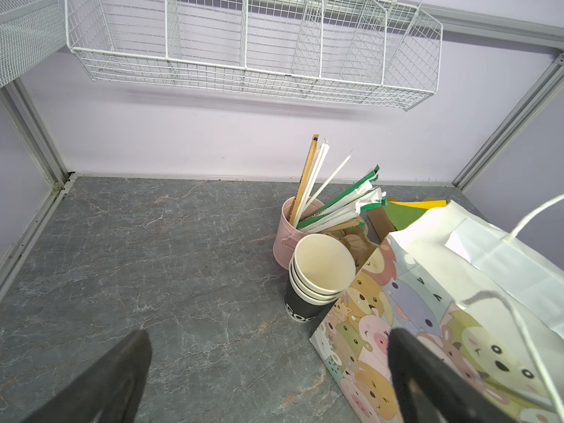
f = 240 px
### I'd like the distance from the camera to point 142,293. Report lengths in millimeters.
403 millimeters

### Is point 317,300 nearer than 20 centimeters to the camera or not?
no

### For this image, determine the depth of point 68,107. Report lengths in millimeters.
475 millimeters

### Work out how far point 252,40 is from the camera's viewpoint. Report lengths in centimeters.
46.2 centimeters

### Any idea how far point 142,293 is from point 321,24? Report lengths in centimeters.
49.8 centimeters

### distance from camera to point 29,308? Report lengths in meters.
0.352 meters

